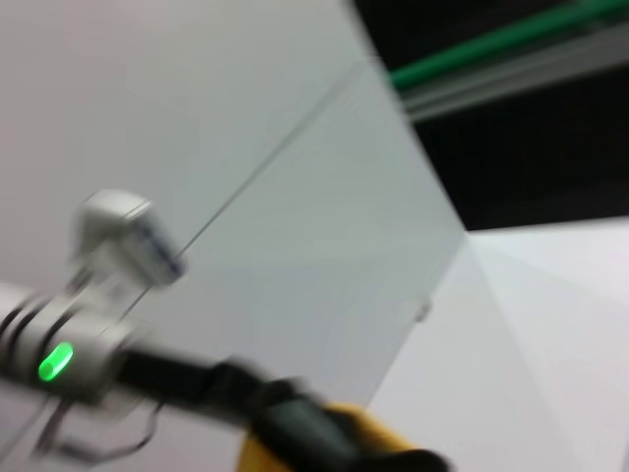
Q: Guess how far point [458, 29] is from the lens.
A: 90.3 inches
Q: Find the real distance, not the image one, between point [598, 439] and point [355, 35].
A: 25.4 inches
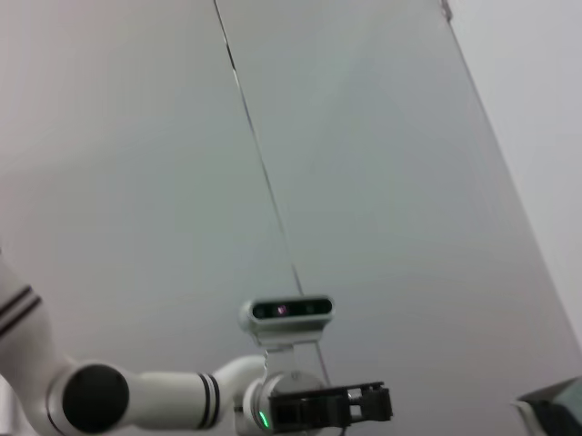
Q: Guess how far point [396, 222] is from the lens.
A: 34.1 inches
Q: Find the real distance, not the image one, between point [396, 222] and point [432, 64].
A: 11.7 inches
